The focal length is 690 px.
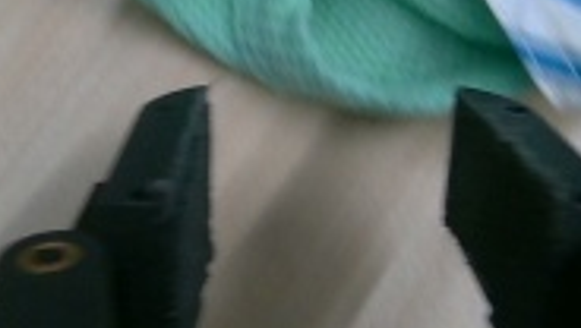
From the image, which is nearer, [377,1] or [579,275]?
[579,275]

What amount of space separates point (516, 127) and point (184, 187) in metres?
0.043

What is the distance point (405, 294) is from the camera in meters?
0.127

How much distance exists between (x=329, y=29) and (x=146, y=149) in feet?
0.185

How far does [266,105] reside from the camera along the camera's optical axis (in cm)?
13.2

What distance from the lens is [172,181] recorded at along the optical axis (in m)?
0.077

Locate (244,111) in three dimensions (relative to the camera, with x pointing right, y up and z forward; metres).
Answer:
(-0.009, 0.010, 0.131)

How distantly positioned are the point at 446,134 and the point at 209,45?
4.9 cm

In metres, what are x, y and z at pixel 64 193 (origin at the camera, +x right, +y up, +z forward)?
(-0.041, -0.005, 0.123)

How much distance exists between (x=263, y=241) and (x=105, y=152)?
0.033 m

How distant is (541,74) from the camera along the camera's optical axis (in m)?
0.116

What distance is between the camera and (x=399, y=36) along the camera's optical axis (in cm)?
12.8

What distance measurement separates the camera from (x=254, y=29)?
0.125 metres

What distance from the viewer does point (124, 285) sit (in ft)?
0.242

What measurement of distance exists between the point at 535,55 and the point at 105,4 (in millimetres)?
80

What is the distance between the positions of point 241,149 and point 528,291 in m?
0.063

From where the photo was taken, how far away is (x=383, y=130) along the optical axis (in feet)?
0.438

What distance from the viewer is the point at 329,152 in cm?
13.1

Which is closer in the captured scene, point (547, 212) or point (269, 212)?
point (547, 212)

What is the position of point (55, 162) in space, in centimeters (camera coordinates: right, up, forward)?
(-4.3, 0.0, 12.4)

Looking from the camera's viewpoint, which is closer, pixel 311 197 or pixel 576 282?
pixel 576 282
